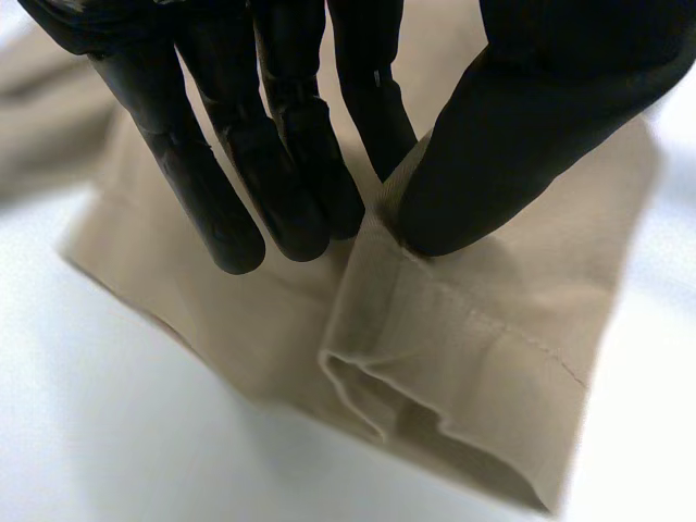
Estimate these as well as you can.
Which would the camera see as farther away: the spot at (38, 277) or the spot at (81, 368)? Tell me briefly.
Answer:
The spot at (38, 277), I'd say.
Estimate the true distance between the spot at (50, 200) and the spot at (17, 227). (Unit: inches) Tell me briefly.
Answer:
Just about 0.8in.
How far does the spot at (38, 277) sit from the spot at (81, 368)? (Unit: inches) Tell me briefly.
Answer:
Somewhere around 2.3in.
Give the depth of the spot at (53, 137) relative to the camera. (Unit: inches) Tell me briefly.
Answer:
Depth: 8.5in.
What distance is the spot at (36, 215) from the camera at? (Unit: inches) Tell me briefly.
Answer:
Looks like 8.4in.
Kindly provide the distance between the spot at (36, 215) and the spot at (73, 243). (Unit: inches) Tell me briefly.
Answer:
It comes to 1.2in.
Camera-to-spot at (73, 243) range? (Unit: inches) Tell me briefly.
Answer:
Somewhere near 7.9in.
